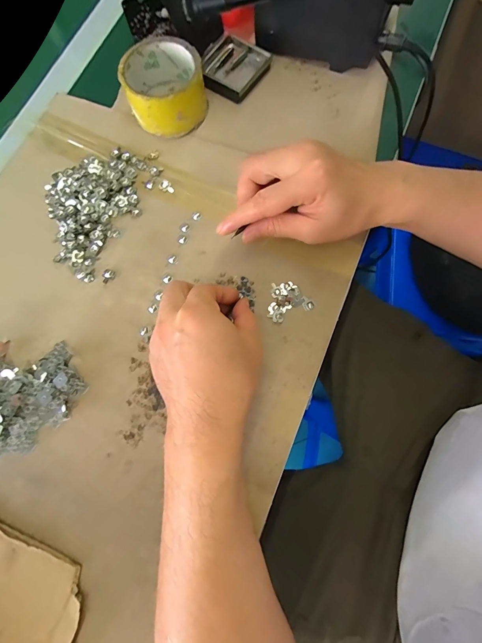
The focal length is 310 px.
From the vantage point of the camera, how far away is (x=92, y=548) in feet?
0.858

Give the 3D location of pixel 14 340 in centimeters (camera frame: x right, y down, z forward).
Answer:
(-22.1, 1.9, 30.3)

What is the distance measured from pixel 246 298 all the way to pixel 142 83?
0.290m

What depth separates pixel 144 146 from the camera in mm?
355

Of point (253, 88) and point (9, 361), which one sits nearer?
point (9, 361)

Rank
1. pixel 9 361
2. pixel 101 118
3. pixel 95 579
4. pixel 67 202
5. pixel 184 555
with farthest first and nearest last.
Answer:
1. pixel 101 118
2. pixel 67 202
3. pixel 9 361
4. pixel 95 579
5. pixel 184 555

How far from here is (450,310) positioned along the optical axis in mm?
550

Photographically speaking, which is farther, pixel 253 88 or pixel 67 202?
pixel 253 88

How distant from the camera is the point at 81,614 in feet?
0.808

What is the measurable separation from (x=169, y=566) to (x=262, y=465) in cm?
10.2

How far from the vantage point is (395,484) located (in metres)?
0.394

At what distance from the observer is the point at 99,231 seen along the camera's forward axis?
0.325 meters

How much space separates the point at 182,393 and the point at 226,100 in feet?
1.146

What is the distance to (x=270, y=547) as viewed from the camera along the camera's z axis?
37.8 centimetres

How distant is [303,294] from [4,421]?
0.984 ft

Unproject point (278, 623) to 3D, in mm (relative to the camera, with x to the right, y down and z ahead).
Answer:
(26, 206, 212)

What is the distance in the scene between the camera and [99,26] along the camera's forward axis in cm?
47.2

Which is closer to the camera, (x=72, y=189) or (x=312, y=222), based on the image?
(x=312, y=222)

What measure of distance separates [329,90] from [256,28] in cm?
11.3

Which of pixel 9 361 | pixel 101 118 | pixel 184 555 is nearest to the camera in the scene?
pixel 184 555

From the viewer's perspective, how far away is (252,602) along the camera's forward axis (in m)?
0.193

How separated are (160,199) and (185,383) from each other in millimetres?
222

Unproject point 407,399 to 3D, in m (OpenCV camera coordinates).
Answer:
(0.218, 0.101, 0.405)
